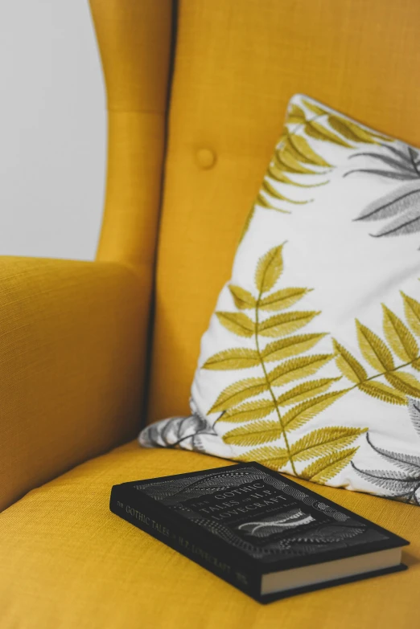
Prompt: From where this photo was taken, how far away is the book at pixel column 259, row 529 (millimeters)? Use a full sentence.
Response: The depth of the book at pixel column 259, row 529 is 919 mm.

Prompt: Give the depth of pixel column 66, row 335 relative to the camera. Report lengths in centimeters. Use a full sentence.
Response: The range from the camera to pixel column 66, row 335 is 119.8 cm.

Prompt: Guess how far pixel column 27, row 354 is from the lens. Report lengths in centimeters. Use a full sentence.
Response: The camera sees pixel column 27, row 354 at a depth of 112.7 cm.

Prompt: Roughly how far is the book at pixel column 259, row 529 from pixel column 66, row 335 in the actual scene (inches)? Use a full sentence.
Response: The distance separating the book at pixel column 259, row 529 and pixel column 66, row 335 is roughly 14.7 in.

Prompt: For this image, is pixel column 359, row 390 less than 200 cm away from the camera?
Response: Yes

